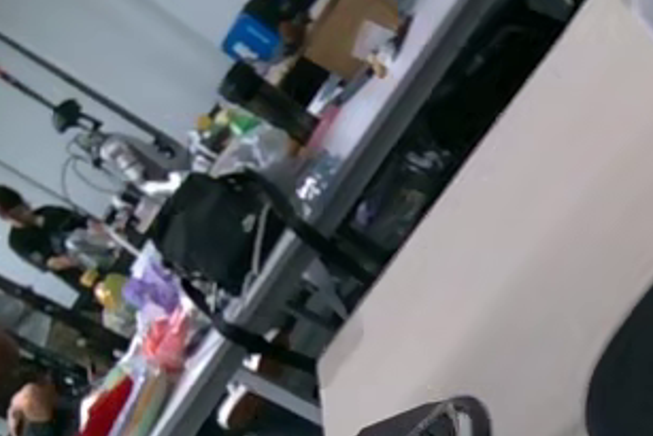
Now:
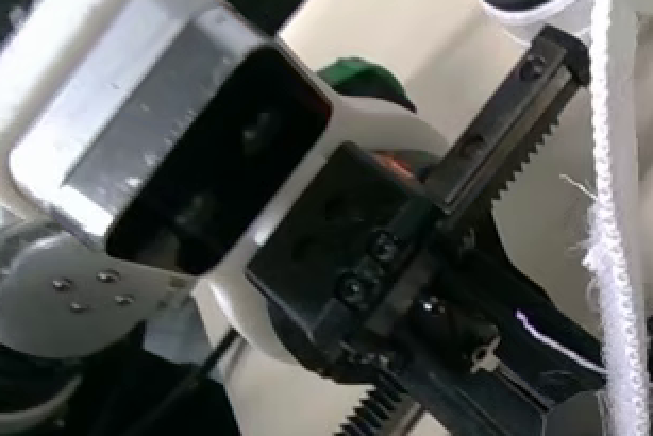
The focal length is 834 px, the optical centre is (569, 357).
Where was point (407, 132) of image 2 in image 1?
out of view
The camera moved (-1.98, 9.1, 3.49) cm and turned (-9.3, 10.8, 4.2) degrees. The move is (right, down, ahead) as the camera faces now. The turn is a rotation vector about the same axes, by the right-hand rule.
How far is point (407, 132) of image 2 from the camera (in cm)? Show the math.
Match in image 1: out of view, so can't triangulate
Estimated depth: about 17.9 cm
